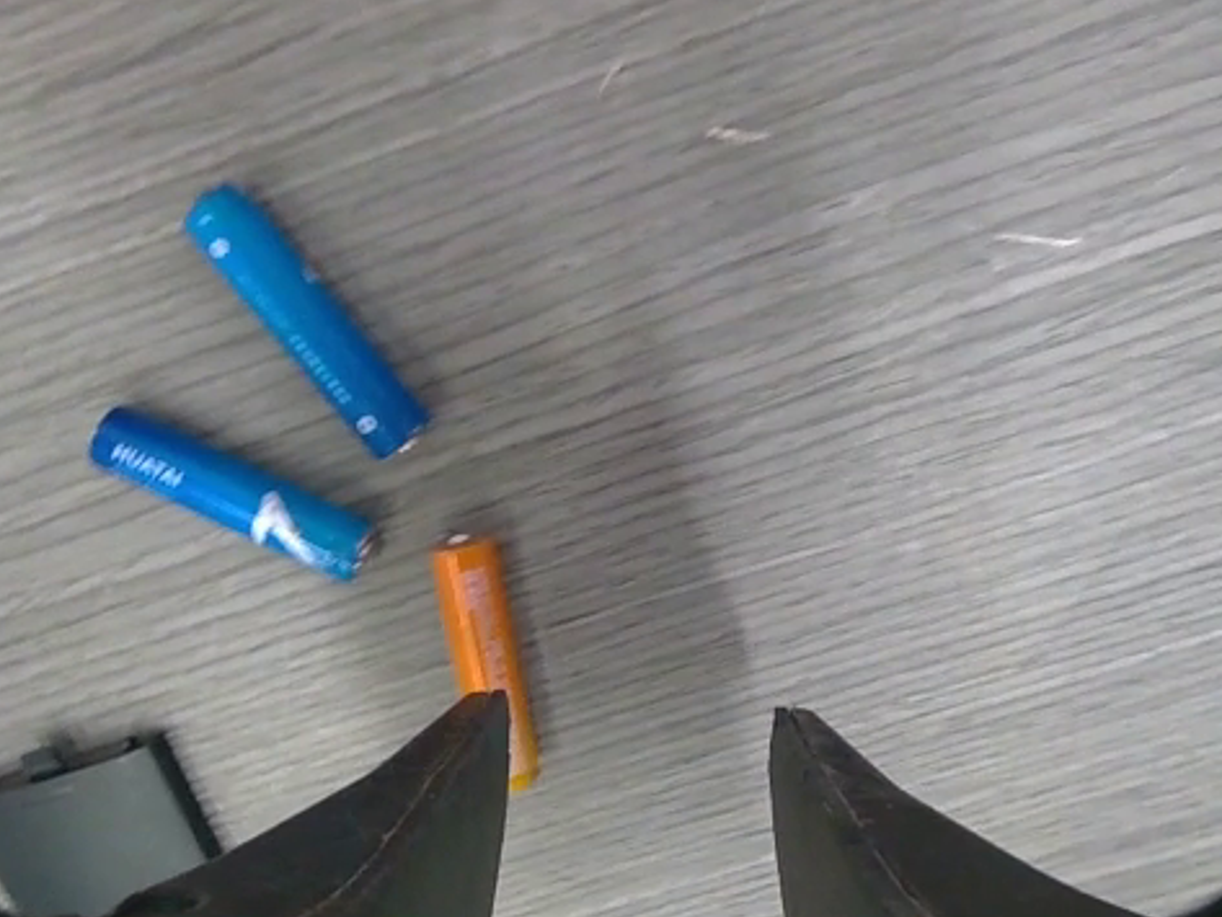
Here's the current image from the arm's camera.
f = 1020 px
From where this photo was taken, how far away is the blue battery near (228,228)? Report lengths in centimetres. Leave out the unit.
13.9
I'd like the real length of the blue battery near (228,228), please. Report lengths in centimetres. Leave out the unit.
4.4
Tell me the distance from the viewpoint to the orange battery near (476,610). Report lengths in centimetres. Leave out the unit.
15.7
